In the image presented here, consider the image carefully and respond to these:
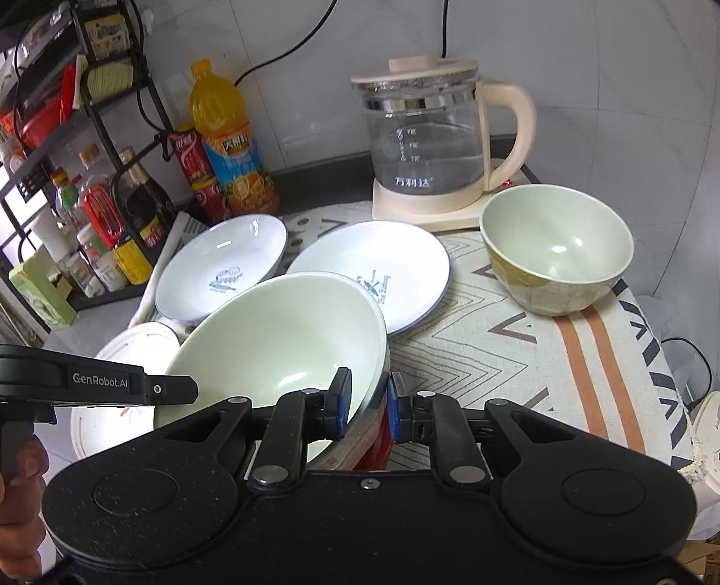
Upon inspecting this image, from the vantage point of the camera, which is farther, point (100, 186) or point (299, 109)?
point (299, 109)

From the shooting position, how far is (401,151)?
0.334 metres

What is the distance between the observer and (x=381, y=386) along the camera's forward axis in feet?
0.436

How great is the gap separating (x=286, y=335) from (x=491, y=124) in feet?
1.543

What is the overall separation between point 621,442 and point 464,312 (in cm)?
18.7

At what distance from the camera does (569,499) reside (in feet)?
0.143

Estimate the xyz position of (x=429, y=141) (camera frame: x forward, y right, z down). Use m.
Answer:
(0.319, 0.061, -0.162)

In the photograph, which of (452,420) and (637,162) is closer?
(452,420)

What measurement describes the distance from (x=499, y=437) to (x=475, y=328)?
8.90 inches

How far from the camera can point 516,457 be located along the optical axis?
61 mm

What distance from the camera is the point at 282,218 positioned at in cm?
49.3

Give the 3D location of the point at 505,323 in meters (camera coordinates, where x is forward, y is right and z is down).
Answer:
(0.288, 0.123, 0.023)

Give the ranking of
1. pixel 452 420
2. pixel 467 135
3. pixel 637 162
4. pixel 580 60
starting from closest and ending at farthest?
pixel 452 420 < pixel 467 135 < pixel 580 60 < pixel 637 162

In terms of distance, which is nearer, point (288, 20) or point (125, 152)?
point (288, 20)

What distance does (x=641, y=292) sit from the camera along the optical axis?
743 mm

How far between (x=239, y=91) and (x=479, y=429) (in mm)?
549

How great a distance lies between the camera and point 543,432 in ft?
0.236

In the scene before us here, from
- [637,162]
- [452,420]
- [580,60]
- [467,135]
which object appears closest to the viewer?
[452,420]

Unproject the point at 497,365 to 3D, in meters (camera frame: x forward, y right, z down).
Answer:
(0.263, 0.106, 0.057)

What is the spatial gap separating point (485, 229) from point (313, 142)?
0.351 metres

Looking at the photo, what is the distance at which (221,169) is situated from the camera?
436 mm

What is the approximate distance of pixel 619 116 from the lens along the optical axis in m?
0.419

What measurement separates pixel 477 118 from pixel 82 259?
25.89 inches
